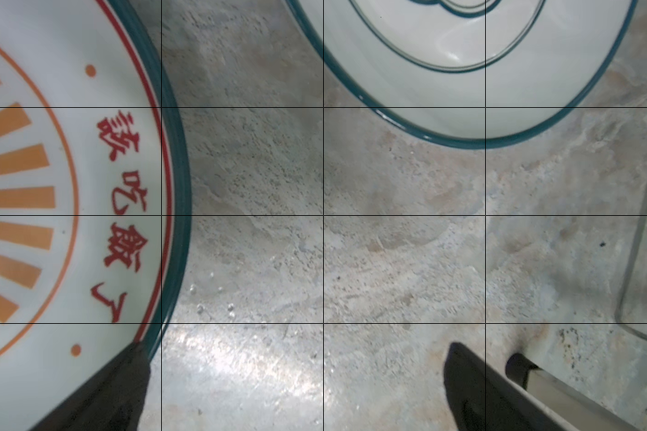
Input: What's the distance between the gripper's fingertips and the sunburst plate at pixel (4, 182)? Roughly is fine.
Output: 11 cm
